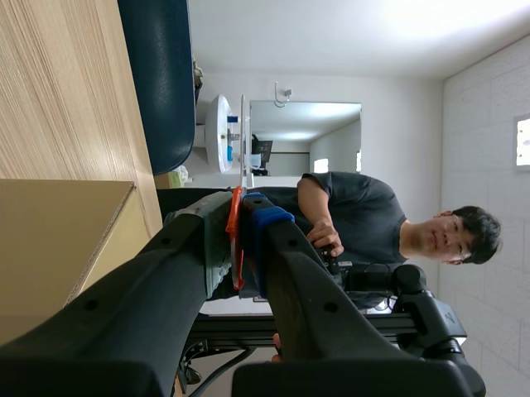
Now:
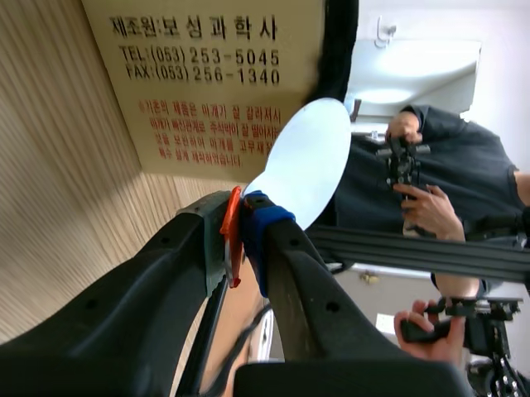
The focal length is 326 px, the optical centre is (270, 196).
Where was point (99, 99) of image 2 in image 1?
out of view
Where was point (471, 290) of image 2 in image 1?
hidden
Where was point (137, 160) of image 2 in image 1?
out of view
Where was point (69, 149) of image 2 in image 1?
out of view
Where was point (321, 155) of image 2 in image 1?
out of view
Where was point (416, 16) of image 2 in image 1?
[306, 81]
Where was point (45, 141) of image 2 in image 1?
out of view
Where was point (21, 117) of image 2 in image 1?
out of view
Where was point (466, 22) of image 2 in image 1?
[347, 87]
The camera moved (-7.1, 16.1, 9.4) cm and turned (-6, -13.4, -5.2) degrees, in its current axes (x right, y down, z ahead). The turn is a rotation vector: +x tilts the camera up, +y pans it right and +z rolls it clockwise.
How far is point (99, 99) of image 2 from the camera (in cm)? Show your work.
Match in image 1: out of view, so can't triangulate
Depth ≈ 15.8 cm
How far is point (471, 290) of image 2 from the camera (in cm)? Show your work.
Match in image 1: hidden, so can't triangulate
Depth ≈ 76.7 cm
